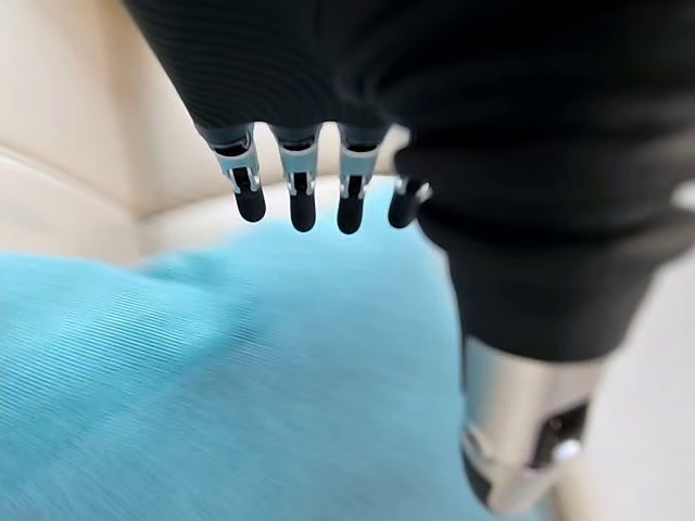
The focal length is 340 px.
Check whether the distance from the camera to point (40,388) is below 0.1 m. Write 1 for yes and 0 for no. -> 0
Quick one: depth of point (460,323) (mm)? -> Estimated at 68 mm.
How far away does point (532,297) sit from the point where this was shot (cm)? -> Depth: 5.2 cm.
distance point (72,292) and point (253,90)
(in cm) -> About 14.9 cm, straight-line.
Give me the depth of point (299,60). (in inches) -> The depth is 2.6 in.
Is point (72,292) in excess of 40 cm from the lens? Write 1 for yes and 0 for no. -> 0
